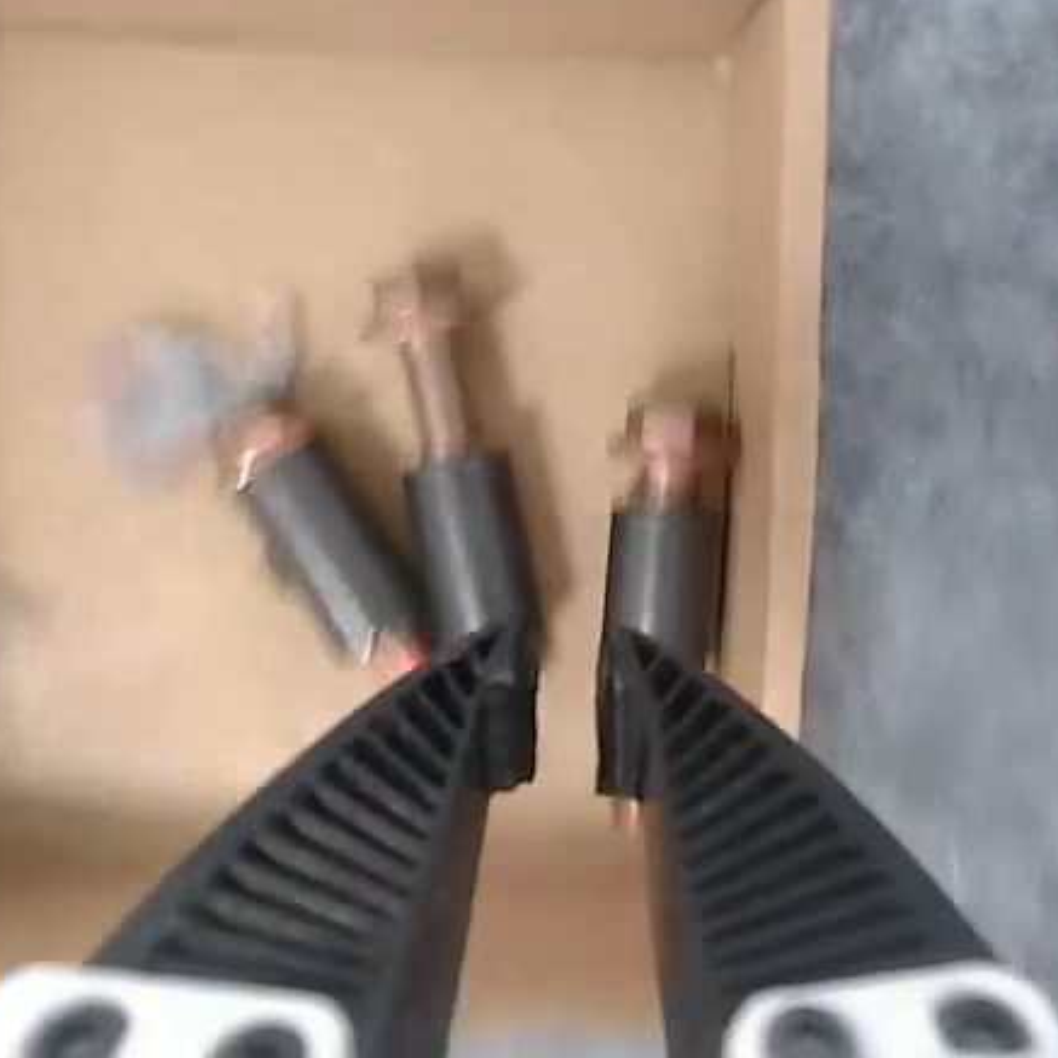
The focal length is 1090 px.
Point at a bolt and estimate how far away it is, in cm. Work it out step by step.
Pixel: (417, 306)
Endpoints: (412, 268), (428, 458)
Apparent size = sqrt((428 - 412)^2 + (458 - 268)^2) = 191 px
Real size ≈ 3.4 cm
Distance from the camera = focal length * real size / apparent size = 1090 * 3.4 / 191 = 19.4 cm
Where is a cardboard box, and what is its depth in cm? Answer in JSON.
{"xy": [131, 107], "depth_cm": 19.1}
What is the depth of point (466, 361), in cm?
19.6
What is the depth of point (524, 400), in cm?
19.6
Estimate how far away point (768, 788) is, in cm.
10.1
